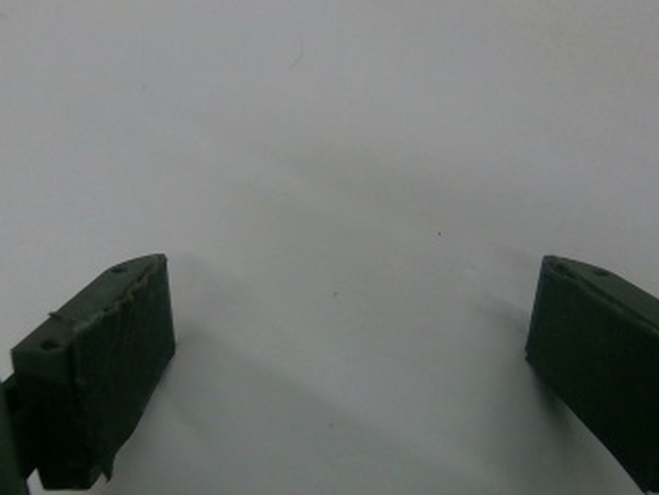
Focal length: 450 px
The spot at (60, 89) sits 14.4 cm from the camera.
The spot at (311, 126) sits 14.5 cm from the camera.
The spot at (604, 244) sits 13.7 cm from the camera.
The spot at (427, 384) sits 12.6 cm from the camera.
The spot at (194, 178) sits 14.0 cm from the camera.
The spot at (386, 71) sits 14.9 cm from the camera.
The distance from the camera to the spot at (332, 188) is 14.0 cm.
